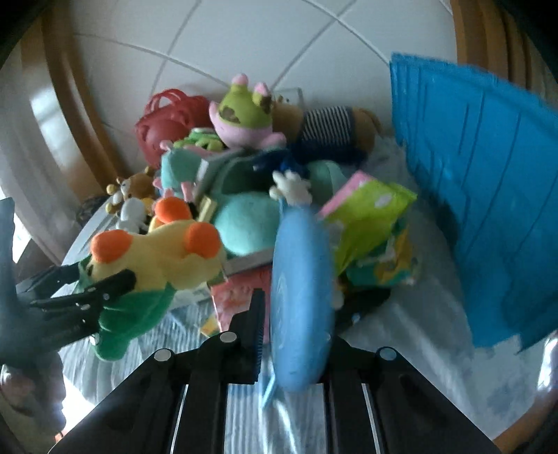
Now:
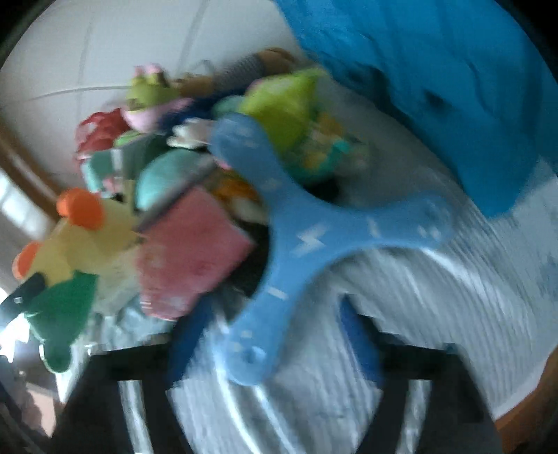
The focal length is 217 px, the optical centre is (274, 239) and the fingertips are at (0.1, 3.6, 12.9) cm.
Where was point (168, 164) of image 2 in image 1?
[257, 209]
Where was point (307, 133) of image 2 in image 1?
[384, 245]
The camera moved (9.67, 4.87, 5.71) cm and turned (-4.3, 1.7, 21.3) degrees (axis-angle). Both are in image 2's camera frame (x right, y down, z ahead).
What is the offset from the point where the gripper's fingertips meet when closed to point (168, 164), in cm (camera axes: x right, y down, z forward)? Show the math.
In image 1: (257, 209)
Lens distortion: too large to triangulate
Depth ≈ 26.0 cm
Right of the camera ≈ -14.6 cm
Down from the camera ≈ -10.2 cm
Offset = (right, down, depth) - fingertips = (-14.6, -10.2, 26.0) - (0.1, 3.6, 12.9) = (-14.7, -13.8, 13.1) cm
Between the fingers? no
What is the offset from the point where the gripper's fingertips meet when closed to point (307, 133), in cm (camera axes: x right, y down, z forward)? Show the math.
In image 1: (384, 245)
Lens distortion: too large to triangulate
Depth ≈ 21.4 cm
Right of the camera ≈ 3.6 cm
Down from the camera ≈ -11.5 cm
Offset = (right, down, depth) - fingertips = (3.6, -11.5, 21.4) - (0.1, 3.6, 12.9) = (3.5, -15.1, 8.5) cm
Between the fingers? no
